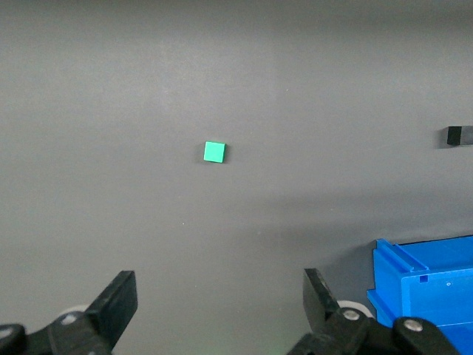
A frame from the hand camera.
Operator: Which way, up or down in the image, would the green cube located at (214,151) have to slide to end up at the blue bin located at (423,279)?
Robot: down
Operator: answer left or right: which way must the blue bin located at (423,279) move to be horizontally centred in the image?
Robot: left
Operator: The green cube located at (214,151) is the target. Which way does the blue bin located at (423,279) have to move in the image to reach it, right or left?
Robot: left
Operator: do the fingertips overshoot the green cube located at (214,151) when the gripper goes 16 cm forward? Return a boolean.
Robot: false
